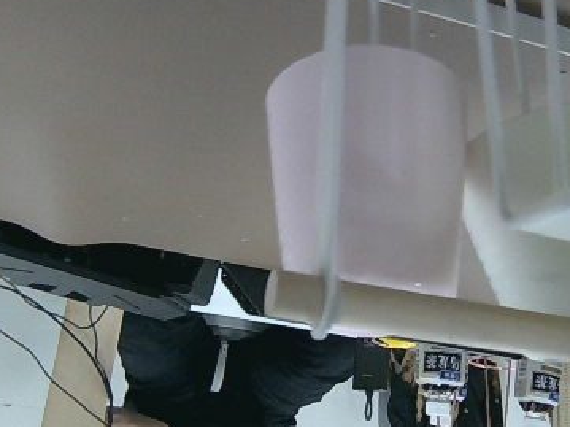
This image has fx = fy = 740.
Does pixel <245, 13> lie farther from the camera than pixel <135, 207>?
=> No.
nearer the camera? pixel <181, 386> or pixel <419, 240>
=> Pixel <419, 240>.
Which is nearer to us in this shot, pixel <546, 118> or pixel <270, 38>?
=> Pixel <546, 118>.
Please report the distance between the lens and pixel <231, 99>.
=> 448 millimetres.
